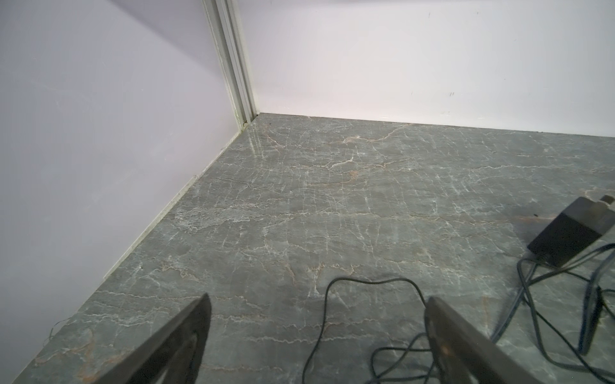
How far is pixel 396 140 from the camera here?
0.358 metres

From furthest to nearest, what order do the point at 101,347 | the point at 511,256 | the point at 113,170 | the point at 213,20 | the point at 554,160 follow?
the point at 213,20 > the point at 554,160 > the point at 113,170 > the point at 511,256 > the point at 101,347

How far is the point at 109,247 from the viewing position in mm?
264

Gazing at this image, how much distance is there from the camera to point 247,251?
0.229m

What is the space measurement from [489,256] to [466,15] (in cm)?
31.9

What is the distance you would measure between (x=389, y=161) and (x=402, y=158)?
0.066ft

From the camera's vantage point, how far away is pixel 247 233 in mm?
245

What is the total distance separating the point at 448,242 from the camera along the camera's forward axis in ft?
0.723

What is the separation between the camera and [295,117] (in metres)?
0.440

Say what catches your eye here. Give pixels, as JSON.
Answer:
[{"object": "thin black wire", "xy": [328, 288]}]

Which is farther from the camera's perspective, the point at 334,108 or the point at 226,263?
the point at 334,108

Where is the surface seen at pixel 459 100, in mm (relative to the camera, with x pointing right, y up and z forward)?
(257, 143, 375)

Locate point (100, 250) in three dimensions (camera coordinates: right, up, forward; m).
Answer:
(-0.250, -0.068, 0.256)

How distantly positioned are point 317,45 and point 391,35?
0.122 meters

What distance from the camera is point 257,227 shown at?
0.822 ft

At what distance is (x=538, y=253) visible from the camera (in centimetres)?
20.2

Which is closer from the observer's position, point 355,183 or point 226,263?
point 226,263
